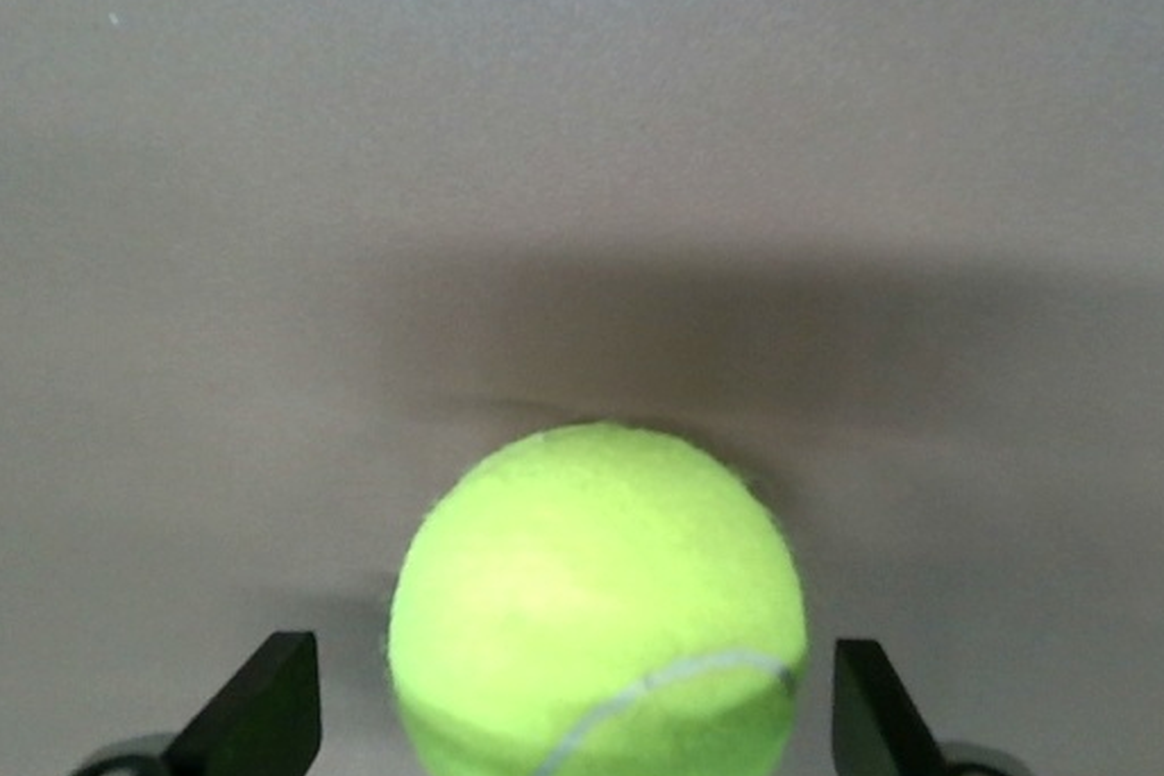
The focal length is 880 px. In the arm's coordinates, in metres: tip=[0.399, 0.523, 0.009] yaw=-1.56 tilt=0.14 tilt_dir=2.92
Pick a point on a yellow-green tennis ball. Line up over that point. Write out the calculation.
Yellow-green tennis ball: at (597, 627)
Going straight down, the gripper lands at: (583, 656)
Offset right in the picture ≈ 0.006 m
Offset up in the picture ≈ 0.035 m
Picture right, in the arm's axes = (cos(yaw), sin(yaw)) = (cos(-1.56), sin(-1.56)) = (0.011, -1.000)
Picture up, in the arm's axes = (-sin(yaw), cos(yaw)) = (1.000, 0.011)
Move = offset right * picture right + offset up * picture up = 0.006 * (0.011, -1.000) + 0.035 * (1.000, 0.011) = (0.035, -0.006) m
Goal = tip + move = (0.399, 0.523) + (0.035, -0.006) = (0.434, 0.517) m
Distance to move = sqrt(0.035^2 + (-0.006)^2) = 0.036 m
Lined up already (within 0.02 m)? 0.036 >= 0.02, so no
